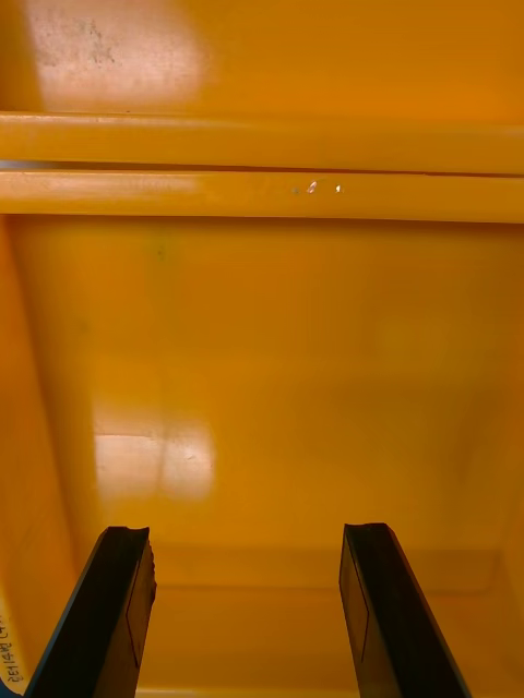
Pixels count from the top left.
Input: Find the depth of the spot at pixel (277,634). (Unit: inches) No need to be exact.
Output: About 11 inches.
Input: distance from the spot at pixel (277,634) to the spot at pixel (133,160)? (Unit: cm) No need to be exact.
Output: Around 30 centimetres, point to point.
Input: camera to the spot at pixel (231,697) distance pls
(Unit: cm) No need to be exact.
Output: The spot at pixel (231,697) sits about 26 centimetres away.
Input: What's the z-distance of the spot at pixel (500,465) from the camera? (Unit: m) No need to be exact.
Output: 0.27 metres.
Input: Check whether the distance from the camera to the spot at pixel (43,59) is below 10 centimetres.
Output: No.
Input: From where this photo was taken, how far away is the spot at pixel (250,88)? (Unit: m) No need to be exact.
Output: About 0.19 metres from the camera.
